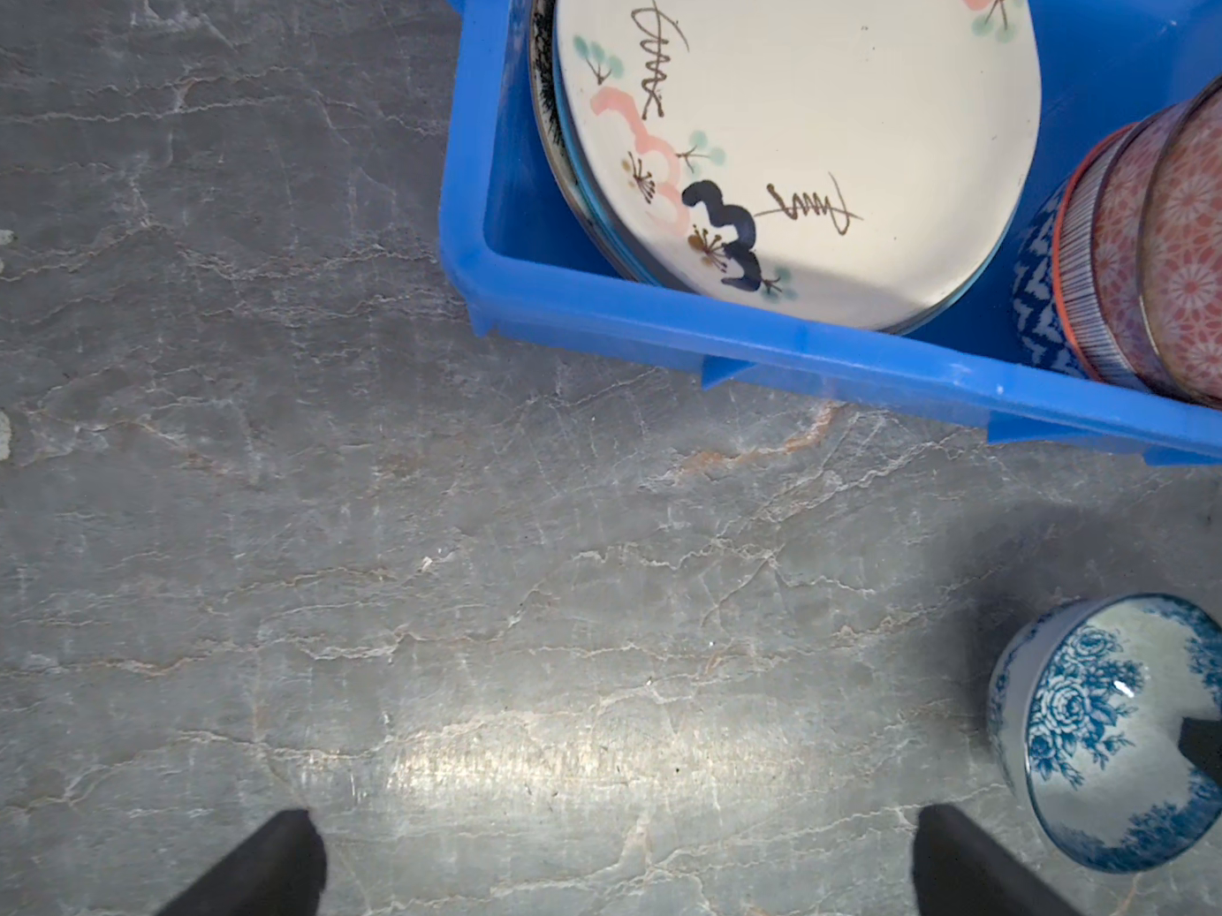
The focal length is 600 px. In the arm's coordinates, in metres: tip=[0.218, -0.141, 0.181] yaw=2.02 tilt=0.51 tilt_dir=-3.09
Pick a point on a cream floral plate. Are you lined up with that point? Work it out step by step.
Cream floral plate: at (808, 127)
Where the gripper would land: (512, 630)
Error right in the picture ≈ 0.117 m
Error up in the picture ≈ 0.196 m
Picture right, in the arm's axes = (cos(yaw), sin(yaw)) = (cos(2.02), sin(2.02)) = (-0.434, 0.901)
Picture up, in the arm's axes = (-sin(yaw), cos(yaw)) = (-0.901, -0.434)
Move = error right × picture right + error up × picture up = 0.117 × (-0.434, 0.901) + 0.196 × (-0.901, -0.434) = (-0.227, 0.020) m
Goal = tip + move = (0.218, -0.141) + (-0.227, 0.020) = (-0.009, -0.121) m
Length of the move = √((-0.227)² + 0.020²) = 0.228 m
Lined up (within 0.02 m)? 0.228 ≥ 0.02, so no
